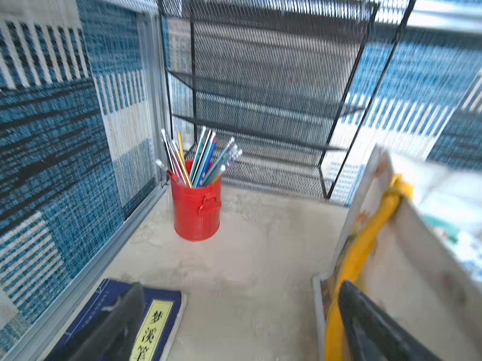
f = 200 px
- Shift needed to aim at the dark blue book at (x=150, y=315), excluding any forward motion?
Options: right: 12 centimeters, down: 18 centimeters | right: 12 centimeters, up: 18 centimeters | left: 12 centimeters, up: 18 centimeters | left: 12 centimeters, down: 18 centimeters
- left: 12 centimeters, down: 18 centimeters
- Along the approach direction, how far is the yellow handle at (x=360, y=256) past the fingertips?
Options: 3 centimeters | 6 centimeters
- 6 centimeters
- quick check: the bag at (x=416, y=274) left or right of the tool tip
Options: right | left
- right
- Fingertips to the red pencil cup at (x=196, y=212), what's the distance?
Options: 12 centimeters | 27 centimeters
- 27 centimeters
- Tell me if the tool tip is pointed at the yellow handle at (x=360, y=256) with no more than 5 centimeters of miss.
Options: Yes | No
- No
- How far must I push the gripper forward so the fingertips line up with the bag at (x=416, y=274)?
Options: 3 centimeters | 10 centimeters | 5 centimeters
- 3 centimeters
- How much farther forward along the tool axis is the dark blue book at (x=150, y=315) than the fingertips?
Options: 5 centimeters | 10 centimeters
- 10 centimeters
